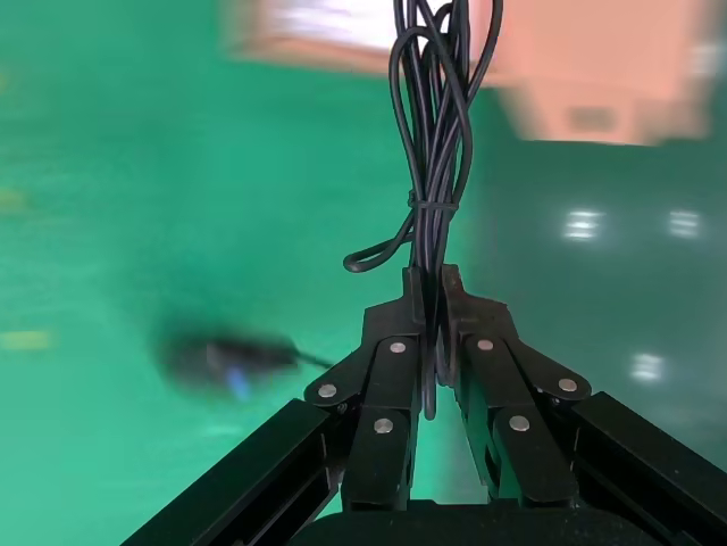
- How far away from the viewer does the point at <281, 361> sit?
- 0.352 m
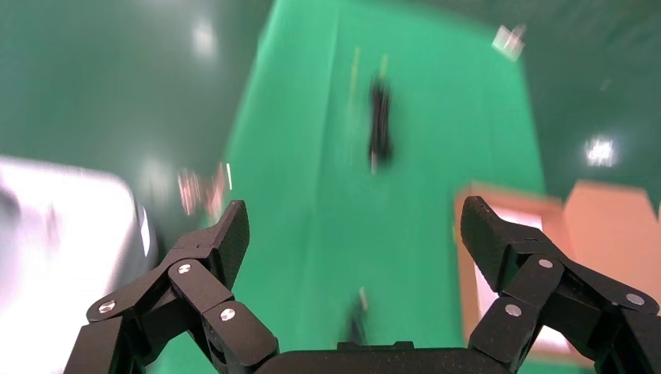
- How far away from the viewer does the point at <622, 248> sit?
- 0.570 m
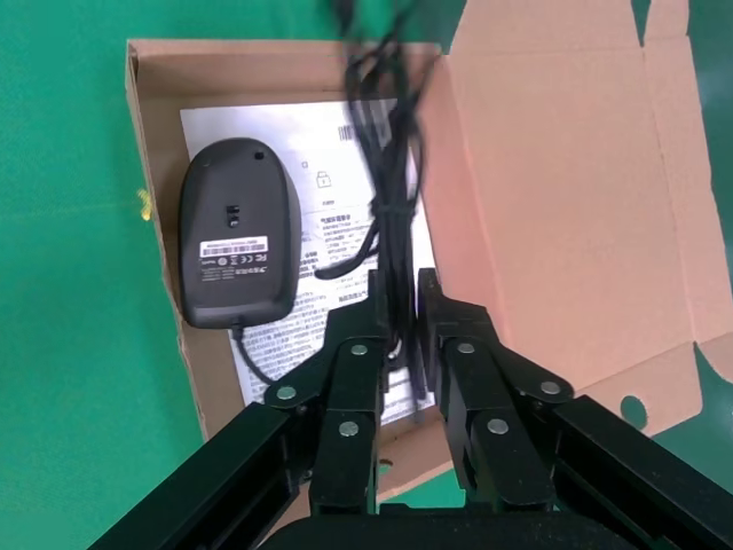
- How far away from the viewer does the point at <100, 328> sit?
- 0.253 m
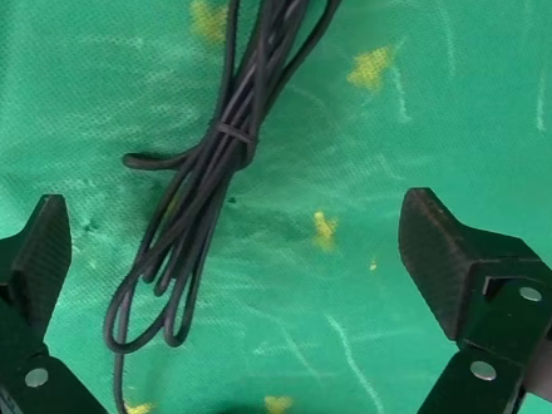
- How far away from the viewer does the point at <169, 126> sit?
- 0.167 m
